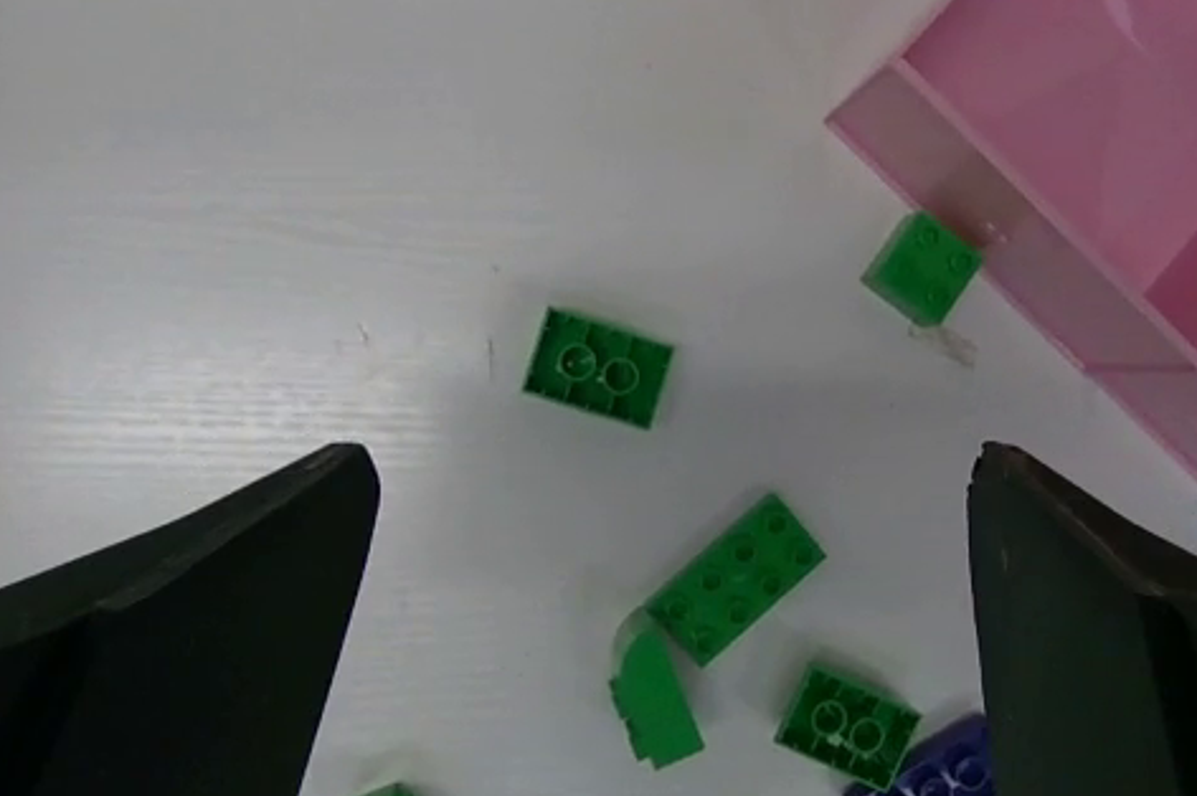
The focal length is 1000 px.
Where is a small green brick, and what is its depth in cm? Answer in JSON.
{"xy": [921, 269], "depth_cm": 37.0}
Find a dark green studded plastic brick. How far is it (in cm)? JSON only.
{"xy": [764, 556], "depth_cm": 36.9}
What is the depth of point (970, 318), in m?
0.393
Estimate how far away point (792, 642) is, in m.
0.380
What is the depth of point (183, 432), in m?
0.349
